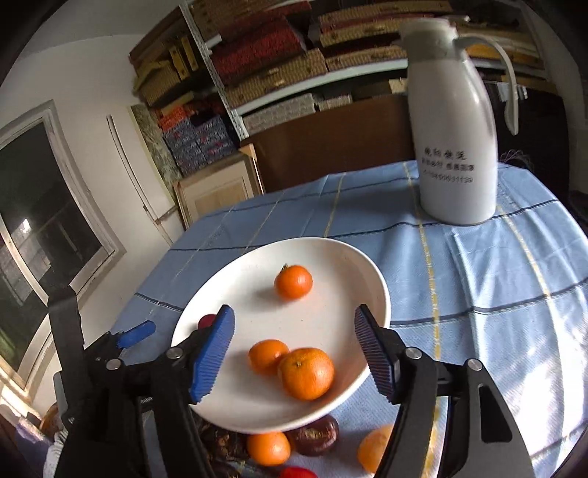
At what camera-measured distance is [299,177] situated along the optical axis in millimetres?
1139

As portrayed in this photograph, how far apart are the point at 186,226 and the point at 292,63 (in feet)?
3.858

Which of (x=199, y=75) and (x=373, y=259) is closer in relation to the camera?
(x=373, y=259)

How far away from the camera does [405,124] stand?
2.735ft

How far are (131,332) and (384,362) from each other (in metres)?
0.271

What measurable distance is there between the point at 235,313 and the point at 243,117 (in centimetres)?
114.5

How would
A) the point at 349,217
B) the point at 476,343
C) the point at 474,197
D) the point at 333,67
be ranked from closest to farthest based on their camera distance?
the point at 476,343
the point at 474,197
the point at 349,217
the point at 333,67

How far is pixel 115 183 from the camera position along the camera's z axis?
3.264 feet

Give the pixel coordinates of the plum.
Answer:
(207, 321)

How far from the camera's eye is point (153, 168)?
1.228m

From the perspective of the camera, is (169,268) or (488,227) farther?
(169,268)

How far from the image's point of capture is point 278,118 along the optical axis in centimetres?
103.3

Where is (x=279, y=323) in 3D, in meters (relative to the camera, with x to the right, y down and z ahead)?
(-0.020, 0.084, 0.254)

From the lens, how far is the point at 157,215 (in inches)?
50.57

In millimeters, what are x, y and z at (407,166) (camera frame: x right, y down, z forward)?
(261, -196, 459)

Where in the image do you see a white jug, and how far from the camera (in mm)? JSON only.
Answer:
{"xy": [452, 121], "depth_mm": 198}

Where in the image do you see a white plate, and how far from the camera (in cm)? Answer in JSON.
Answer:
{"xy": [349, 257], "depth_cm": 26.6}

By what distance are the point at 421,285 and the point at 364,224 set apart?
15.9 cm

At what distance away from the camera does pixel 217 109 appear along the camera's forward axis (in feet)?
3.854

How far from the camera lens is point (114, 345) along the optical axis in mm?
177
